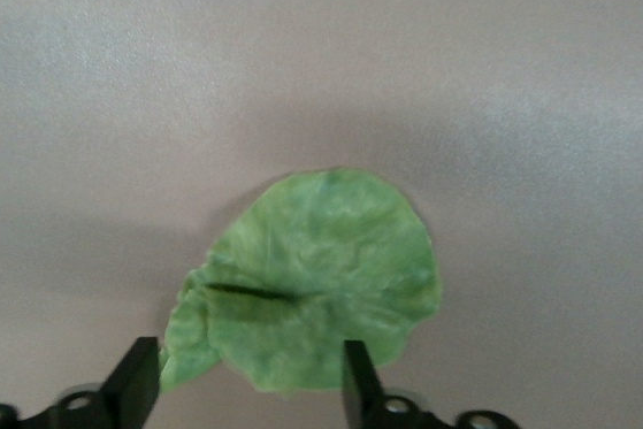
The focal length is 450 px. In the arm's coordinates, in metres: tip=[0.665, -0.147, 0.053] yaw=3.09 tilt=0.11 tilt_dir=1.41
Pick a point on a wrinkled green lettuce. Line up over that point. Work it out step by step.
Wrinkled green lettuce: pixel (309, 292)
Spot straight below the gripper: (257, 319)
Gap right in the picture: about 0.025 m
Gap up in the picture: about 0.010 m
Picture right, in the arm's axes = (cos(yaw), sin(yaw)) = (cos(3.09), sin(3.09)) = (-0.999, 0.052)
Picture up, in the arm's axes = (-sin(yaw), cos(yaw)) = (-0.052, -0.999)
Move = gap right * picture right + gap up * picture up = 0.025 * (-0.999, 0.052) + 0.010 * (-0.052, -0.999) = (-0.025, -0.009) m
New position = tip + move = (0.665, -0.147) + (-0.025, -0.009) = (0.640, -0.156) m
Distance to move = sqrt((-0.025)^2 + (-0.009)^2) = 0.027 m
Already lined up (within 0.02 m)? 0.027 >= 0.02, so no
